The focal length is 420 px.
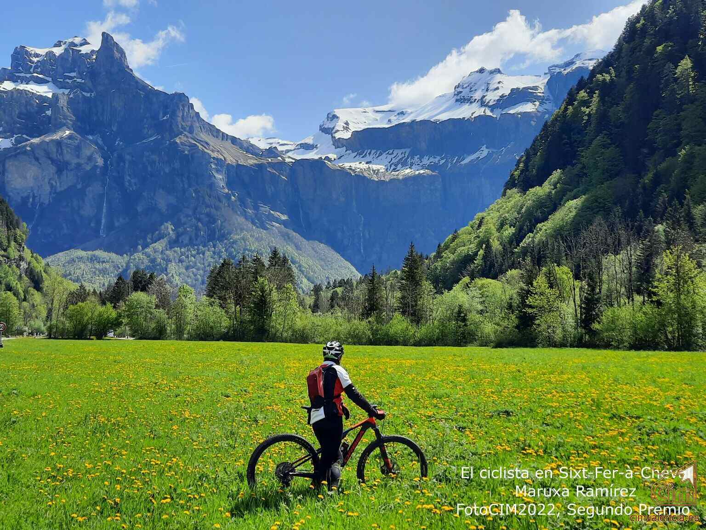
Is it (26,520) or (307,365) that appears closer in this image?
(26,520)

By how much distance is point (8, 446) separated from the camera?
11758 millimetres

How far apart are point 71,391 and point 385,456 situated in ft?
62.4

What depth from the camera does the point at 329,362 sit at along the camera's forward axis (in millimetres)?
8617

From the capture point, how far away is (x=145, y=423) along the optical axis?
14656mm

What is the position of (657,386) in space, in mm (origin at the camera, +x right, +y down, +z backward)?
(15002, 5967, -20875)

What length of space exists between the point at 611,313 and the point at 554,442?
51.9 m

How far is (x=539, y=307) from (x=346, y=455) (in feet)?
207

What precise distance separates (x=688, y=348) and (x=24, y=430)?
5990 centimetres

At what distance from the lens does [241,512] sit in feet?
25.1

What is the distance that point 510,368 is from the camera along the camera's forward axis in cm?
3017

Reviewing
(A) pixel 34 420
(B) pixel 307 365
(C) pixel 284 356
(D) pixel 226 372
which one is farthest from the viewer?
(C) pixel 284 356

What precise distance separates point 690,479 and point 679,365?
2554 cm

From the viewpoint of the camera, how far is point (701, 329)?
4806cm

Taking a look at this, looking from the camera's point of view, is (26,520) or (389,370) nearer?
(26,520)

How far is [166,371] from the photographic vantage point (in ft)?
99.5

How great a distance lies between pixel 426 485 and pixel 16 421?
1453 cm

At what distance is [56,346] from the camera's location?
58719 millimetres

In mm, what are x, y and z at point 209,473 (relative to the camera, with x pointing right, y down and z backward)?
(-3329, 4820, -9820)

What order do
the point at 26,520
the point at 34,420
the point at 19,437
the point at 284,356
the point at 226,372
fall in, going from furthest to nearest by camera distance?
the point at 284,356 > the point at 226,372 > the point at 34,420 > the point at 19,437 > the point at 26,520

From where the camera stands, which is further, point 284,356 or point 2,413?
point 284,356

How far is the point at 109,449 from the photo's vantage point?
11.7 meters

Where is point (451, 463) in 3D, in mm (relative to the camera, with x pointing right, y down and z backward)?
(2400, 4827, -10312)
